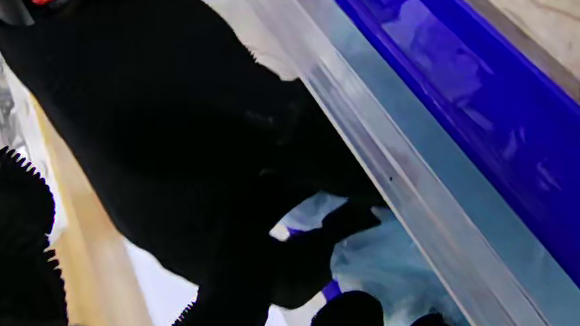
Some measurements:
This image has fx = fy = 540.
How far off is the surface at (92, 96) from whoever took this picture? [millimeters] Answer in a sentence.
The surface at (92, 96) appears at a camera distance of 147mm.
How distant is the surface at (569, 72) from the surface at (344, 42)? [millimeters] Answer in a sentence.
The 3D distance between the surface at (344, 42) and the surface at (569, 72) comes to 63mm.
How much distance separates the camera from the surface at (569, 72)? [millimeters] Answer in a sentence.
The camera is separated from the surface at (569, 72) by 151mm.
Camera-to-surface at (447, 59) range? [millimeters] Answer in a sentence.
The camera sees the surface at (447, 59) at a depth of 143mm.
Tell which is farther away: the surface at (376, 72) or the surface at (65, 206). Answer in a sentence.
Of the surface at (376, 72) and the surface at (65, 206), the more distant from the viewpoint is the surface at (65, 206).
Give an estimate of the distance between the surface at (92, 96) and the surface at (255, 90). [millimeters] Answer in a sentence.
As the crow flies, the surface at (92, 96) to the surface at (255, 90) is 46mm.
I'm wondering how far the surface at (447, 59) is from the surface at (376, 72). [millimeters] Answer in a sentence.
The distance separating the surface at (376, 72) and the surface at (447, 59) is roughly 19mm.
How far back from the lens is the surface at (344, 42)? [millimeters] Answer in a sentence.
Along the camera's viewing axis, the surface at (344, 42) is 149mm out.
